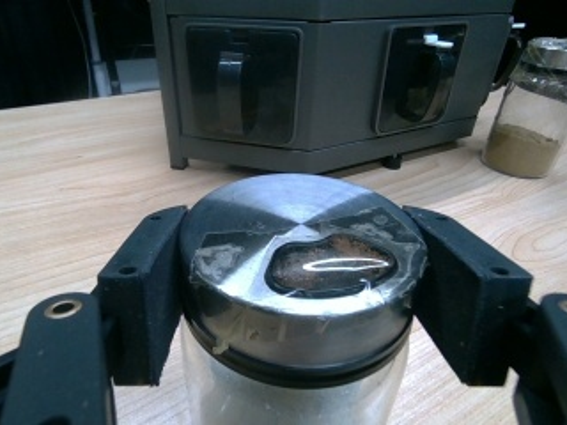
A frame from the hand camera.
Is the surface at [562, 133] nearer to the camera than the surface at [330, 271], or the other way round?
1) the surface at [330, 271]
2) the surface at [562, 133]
1)
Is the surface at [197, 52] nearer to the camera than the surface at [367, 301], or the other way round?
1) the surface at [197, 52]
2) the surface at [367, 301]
2)
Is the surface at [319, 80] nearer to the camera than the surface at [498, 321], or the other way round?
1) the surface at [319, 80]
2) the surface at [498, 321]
2)
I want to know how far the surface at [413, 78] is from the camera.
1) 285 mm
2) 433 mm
1)
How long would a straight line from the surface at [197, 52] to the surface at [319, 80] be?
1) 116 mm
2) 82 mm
2)
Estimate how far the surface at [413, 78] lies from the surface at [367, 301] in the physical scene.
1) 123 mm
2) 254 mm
2)
